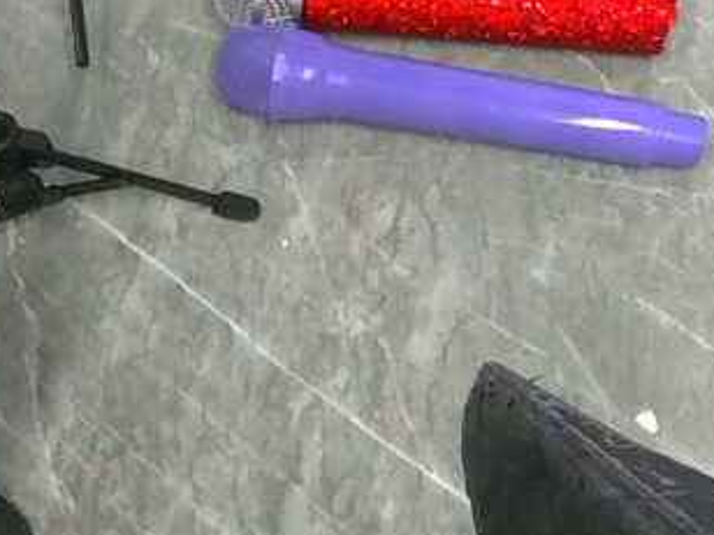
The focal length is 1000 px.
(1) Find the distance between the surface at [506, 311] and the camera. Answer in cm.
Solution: 48.0 cm
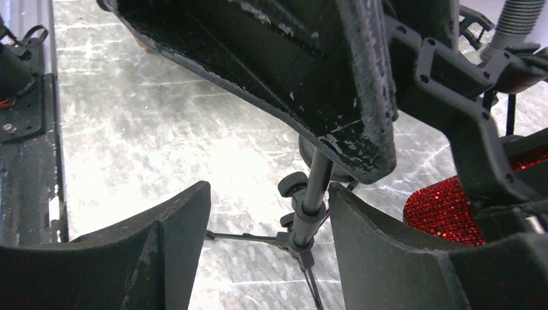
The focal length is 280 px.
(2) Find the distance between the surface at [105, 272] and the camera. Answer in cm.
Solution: 6.2 cm
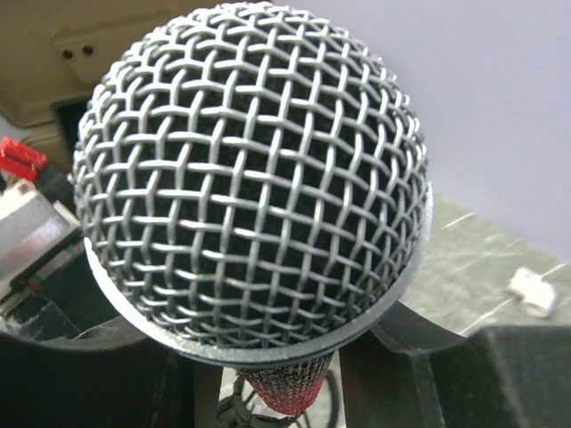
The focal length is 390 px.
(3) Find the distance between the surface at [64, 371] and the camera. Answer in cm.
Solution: 4.4 cm
